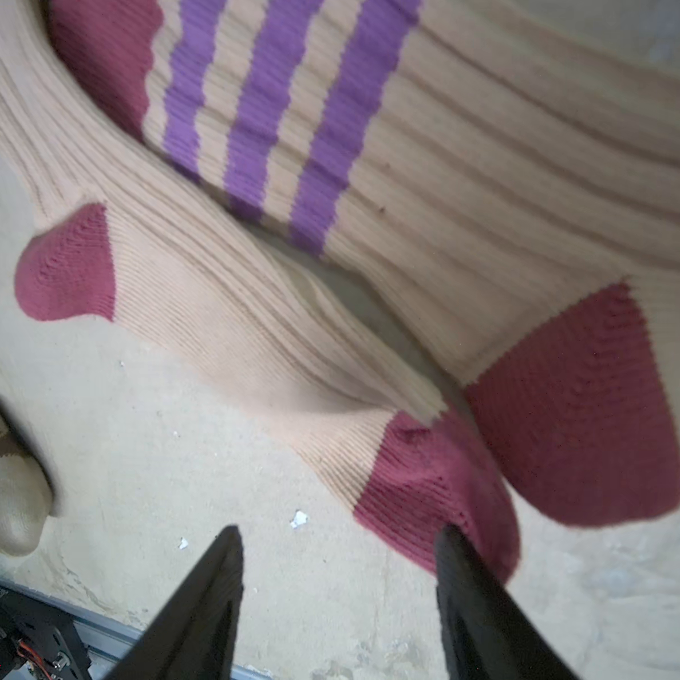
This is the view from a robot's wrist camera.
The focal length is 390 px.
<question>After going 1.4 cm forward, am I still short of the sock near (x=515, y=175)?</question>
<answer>Yes</answer>
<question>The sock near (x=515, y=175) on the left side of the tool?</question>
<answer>No</answer>
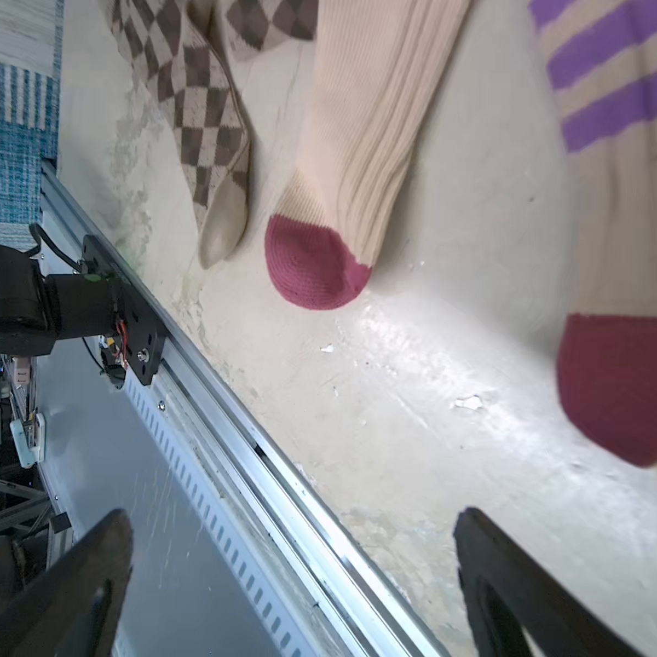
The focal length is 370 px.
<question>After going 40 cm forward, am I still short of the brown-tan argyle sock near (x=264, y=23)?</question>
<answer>No</answer>
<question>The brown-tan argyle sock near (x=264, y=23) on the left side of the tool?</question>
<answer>Yes</answer>
